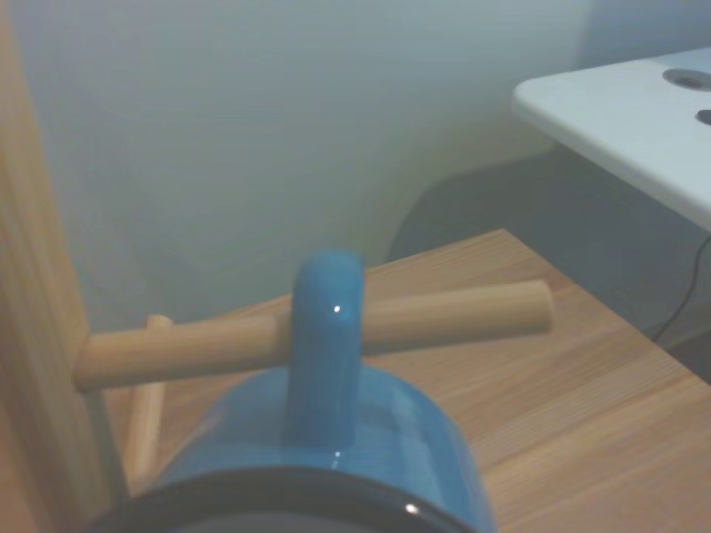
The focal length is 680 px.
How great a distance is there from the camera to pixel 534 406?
396mm

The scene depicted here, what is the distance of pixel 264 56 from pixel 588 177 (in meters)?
0.583

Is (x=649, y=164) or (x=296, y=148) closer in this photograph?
(x=649, y=164)

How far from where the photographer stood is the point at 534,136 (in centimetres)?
95.3

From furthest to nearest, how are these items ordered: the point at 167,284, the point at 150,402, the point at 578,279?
the point at 578,279 → the point at 167,284 → the point at 150,402

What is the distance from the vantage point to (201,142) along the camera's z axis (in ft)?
2.352

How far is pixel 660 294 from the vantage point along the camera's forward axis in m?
1.355

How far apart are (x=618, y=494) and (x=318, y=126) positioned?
1.753 ft

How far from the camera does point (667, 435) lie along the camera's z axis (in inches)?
15.07

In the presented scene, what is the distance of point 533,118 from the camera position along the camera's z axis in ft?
2.363

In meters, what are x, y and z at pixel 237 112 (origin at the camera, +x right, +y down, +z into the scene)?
(-0.121, -0.165, 0.715)

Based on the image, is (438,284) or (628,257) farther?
(628,257)

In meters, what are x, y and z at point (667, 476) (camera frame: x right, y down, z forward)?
(0.164, 0.108, 0.360)

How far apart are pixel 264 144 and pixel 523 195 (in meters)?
0.437

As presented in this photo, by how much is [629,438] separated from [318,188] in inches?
20.55

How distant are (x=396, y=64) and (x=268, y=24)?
0.165 metres

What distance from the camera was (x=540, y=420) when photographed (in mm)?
389

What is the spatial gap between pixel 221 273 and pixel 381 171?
9.29 inches

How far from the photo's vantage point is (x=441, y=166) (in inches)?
35.48

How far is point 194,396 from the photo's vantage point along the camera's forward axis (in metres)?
0.395

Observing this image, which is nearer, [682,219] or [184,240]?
[184,240]

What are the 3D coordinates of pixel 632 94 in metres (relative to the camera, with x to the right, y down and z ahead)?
(0.306, -0.193, 0.757)

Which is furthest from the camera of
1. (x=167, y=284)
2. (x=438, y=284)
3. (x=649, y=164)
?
(x=167, y=284)
